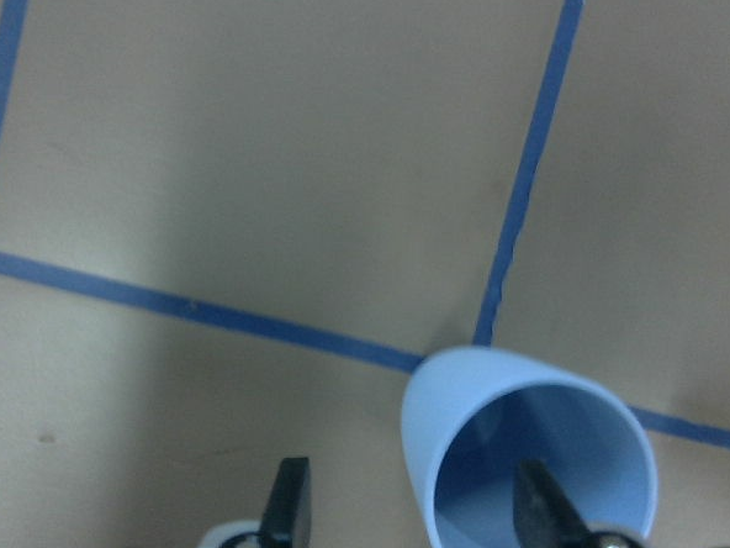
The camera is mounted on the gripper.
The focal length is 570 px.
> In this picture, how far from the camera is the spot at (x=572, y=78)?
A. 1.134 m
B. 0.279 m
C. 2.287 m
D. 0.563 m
B. 0.279 m
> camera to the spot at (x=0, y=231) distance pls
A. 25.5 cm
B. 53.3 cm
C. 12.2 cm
A. 25.5 cm
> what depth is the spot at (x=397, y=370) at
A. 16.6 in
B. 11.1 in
B. 11.1 in
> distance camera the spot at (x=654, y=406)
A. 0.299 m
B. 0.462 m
A. 0.299 m
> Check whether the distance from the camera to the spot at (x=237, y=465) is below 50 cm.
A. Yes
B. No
A. Yes
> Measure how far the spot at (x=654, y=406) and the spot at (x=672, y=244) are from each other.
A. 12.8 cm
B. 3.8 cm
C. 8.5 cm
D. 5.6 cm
C. 8.5 cm
